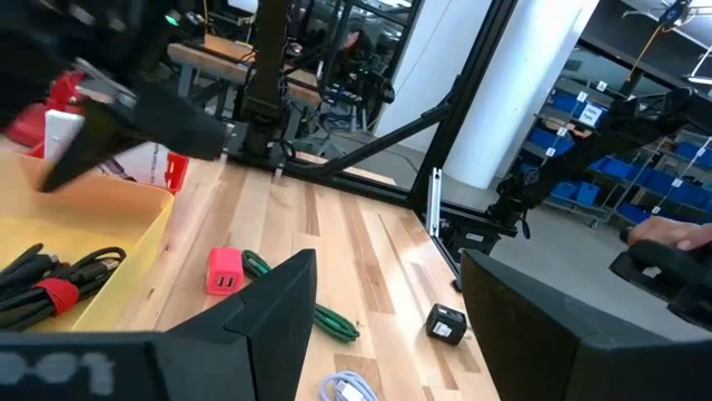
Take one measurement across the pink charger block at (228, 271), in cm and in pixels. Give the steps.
True size ~ 3.3 cm
Endpoints: (208, 271), (243, 271)
Apparent size = 243 - 208 = 35 px
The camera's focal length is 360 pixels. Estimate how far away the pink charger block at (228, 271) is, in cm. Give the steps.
Distance from the camera = focal length * true size / apparent size = 360 * 3.3 / 35 = 33.9 cm
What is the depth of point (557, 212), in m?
5.206
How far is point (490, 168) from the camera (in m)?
4.291
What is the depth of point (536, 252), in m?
3.432
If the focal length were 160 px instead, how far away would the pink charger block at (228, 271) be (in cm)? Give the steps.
Distance from the camera = focal length * true size / apparent size = 160 * 3.3 / 35 = 15.1 cm
